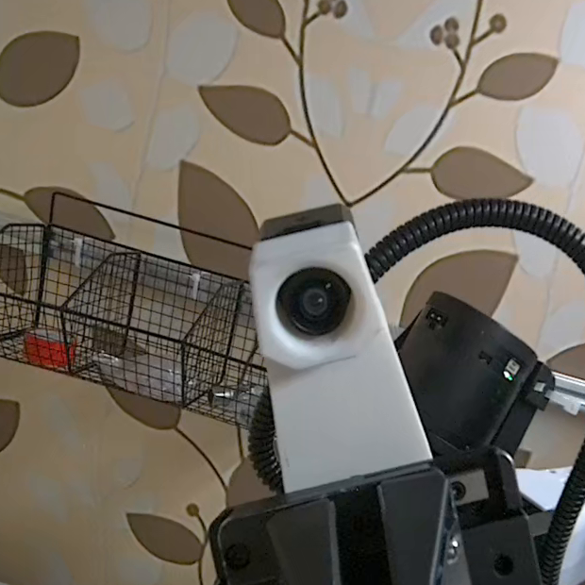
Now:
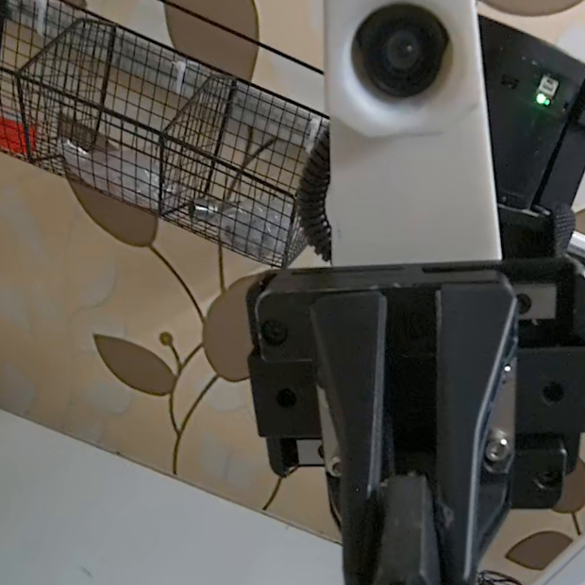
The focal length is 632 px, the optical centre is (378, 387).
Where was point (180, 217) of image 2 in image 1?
[200, 405]
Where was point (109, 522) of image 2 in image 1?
out of view
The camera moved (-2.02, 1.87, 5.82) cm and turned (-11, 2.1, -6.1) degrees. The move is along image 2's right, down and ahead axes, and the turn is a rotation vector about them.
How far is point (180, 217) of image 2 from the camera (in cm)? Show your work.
In image 1: (200, 405)
Lens distortion: small, but non-square pixels can throw off triangulation
Estimated depth ≈ 56.5 cm
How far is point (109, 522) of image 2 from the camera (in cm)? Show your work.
In image 1: out of view, so can't triangulate
Estimated depth ≈ 67.1 cm
